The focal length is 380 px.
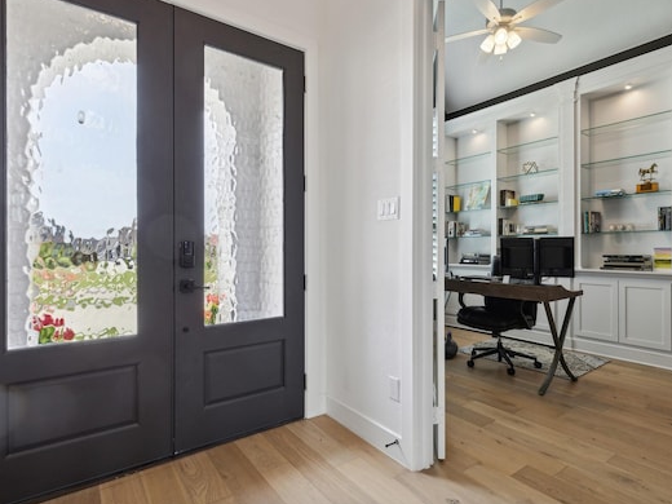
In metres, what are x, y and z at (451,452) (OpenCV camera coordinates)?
(0.61, 1.06, 2.01)

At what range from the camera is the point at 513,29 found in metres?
2.92

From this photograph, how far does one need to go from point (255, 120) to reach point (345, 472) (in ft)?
6.45

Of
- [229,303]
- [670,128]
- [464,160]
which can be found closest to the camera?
[229,303]

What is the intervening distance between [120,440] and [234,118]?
1.76 meters

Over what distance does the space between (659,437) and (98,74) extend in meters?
3.55

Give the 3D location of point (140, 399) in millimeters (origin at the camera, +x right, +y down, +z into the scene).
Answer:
(-959, 726, 1923)

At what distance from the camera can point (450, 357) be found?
3.76 meters

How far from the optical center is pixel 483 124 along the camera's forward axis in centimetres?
498

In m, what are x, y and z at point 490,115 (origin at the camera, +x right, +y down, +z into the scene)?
(2.00, -1.76, 4.86)

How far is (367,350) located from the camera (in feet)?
7.12

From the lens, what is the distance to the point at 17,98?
5.53ft

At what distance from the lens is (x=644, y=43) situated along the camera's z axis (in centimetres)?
356

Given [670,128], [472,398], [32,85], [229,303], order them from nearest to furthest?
[32,85] → [229,303] → [472,398] → [670,128]

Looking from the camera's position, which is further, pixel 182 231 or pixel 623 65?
pixel 623 65

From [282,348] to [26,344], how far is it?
1.22 metres

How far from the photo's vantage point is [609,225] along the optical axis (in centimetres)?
398

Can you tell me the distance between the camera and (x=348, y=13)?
2280 mm

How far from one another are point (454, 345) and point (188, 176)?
295cm

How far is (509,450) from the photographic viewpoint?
6.65 feet

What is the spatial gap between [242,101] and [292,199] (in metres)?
0.63

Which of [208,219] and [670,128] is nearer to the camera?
[208,219]

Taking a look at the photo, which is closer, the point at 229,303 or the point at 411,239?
the point at 411,239
